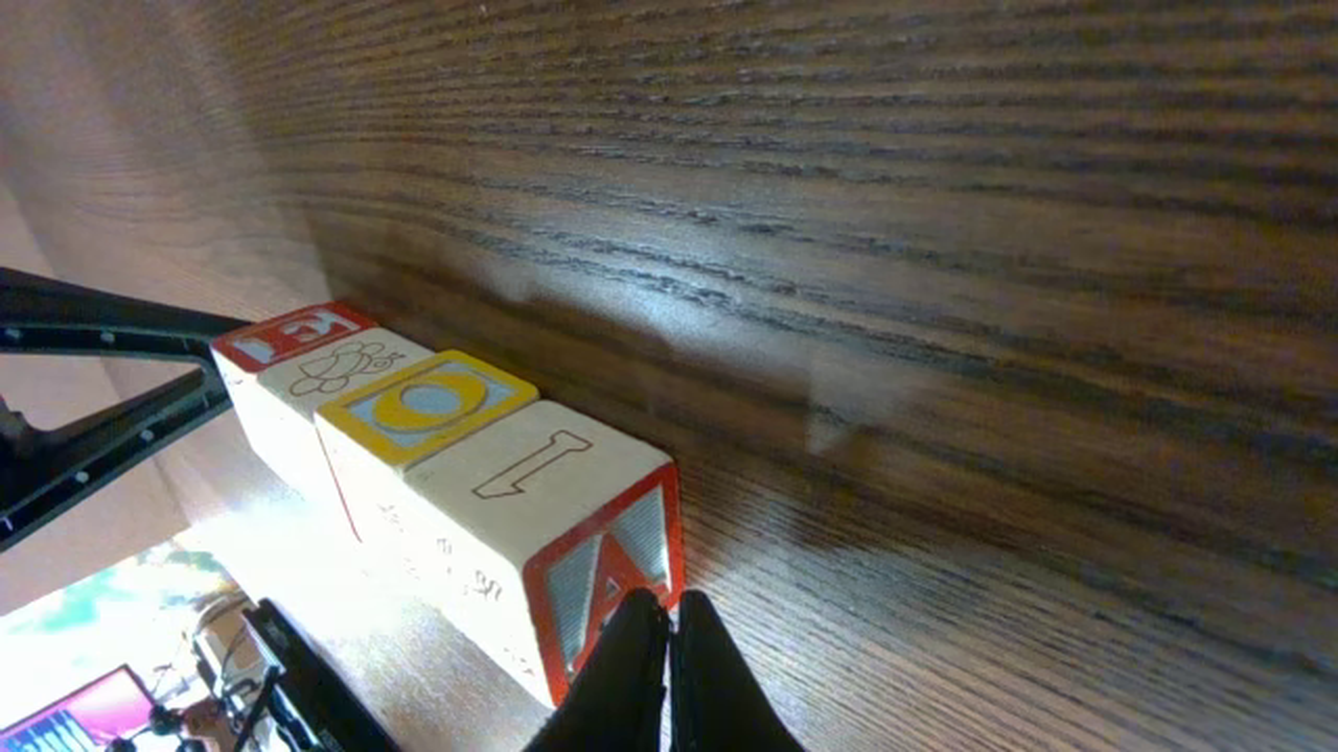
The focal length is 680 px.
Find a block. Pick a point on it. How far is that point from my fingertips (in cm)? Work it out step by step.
Where the fingertips would meet: pixel (661, 622), depth ≈ 9.5 cm
Block: pixel (532, 529), depth ≈ 9.0 cm
Forward = object depth - fingertip depth = 9.0 - 9.5 = -0.5 cm
Right of the fingertips ≈ -1.7 cm
Down from the fingertips ≈ -1.4 cm
Total distance = √(forward² + right² + down²) = √((-0.5)² + (-1.7)² + (-1.4)²) = 2.3 cm
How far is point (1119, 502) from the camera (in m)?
0.062
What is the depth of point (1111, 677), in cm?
6.9
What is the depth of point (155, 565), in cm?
214.8
